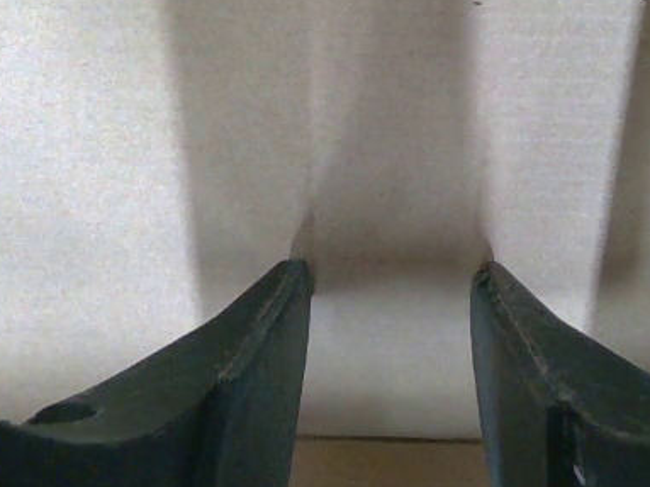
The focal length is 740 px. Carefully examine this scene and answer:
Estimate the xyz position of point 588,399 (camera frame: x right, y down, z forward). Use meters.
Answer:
(0.028, 0.017, 0.077)

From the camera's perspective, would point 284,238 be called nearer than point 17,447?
No

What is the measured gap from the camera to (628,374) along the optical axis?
86 millimetres

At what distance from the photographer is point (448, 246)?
0.468 feet

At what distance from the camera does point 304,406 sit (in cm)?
16.7

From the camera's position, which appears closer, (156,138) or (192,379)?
(192,379)

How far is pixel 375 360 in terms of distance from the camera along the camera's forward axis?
158 millimetres

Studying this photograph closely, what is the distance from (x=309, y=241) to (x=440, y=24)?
49 mm

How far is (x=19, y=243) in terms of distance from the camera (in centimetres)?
15.6

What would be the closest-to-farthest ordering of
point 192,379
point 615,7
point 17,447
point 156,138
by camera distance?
point 17,447, point 192,379, point 615,7, point 156,138

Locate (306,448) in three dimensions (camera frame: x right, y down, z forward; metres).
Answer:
(-0.004, 0.046, 0.169)

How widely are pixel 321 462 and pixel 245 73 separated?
0.09 meters

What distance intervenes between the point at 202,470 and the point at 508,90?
0.278 feet

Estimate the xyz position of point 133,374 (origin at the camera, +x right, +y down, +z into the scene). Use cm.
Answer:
(-2.3, 1.6, 9.3)

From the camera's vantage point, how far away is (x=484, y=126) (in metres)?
0.13

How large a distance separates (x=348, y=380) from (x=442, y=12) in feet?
0.27

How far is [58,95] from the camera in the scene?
0.458 feet

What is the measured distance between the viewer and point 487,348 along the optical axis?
0.382 feet

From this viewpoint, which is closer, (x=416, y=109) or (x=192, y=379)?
(x=192, y=379)

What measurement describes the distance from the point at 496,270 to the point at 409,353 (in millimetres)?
32

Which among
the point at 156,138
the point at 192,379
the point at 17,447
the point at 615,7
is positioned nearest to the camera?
the point at 17,447

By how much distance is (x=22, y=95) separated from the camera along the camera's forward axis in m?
0.14

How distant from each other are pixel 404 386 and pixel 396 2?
8.2 cm
